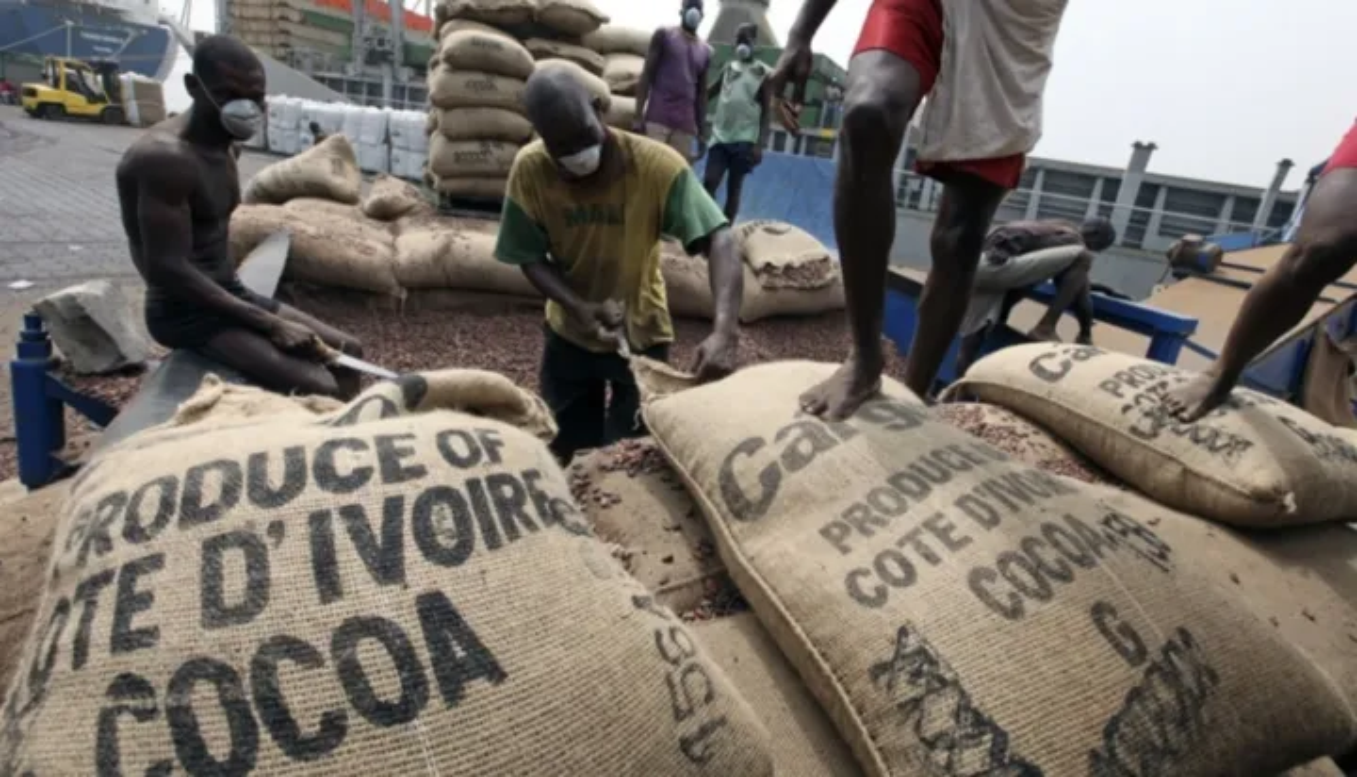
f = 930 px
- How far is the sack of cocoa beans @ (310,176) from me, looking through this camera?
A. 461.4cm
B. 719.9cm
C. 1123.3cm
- A
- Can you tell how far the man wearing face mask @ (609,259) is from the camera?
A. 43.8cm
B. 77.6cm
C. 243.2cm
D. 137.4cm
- C
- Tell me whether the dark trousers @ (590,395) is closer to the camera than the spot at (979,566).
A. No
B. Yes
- A
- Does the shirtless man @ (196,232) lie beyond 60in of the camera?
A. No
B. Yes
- B
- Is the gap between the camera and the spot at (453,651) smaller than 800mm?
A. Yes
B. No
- B
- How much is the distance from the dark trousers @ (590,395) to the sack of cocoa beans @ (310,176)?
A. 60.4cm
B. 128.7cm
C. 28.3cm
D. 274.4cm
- D
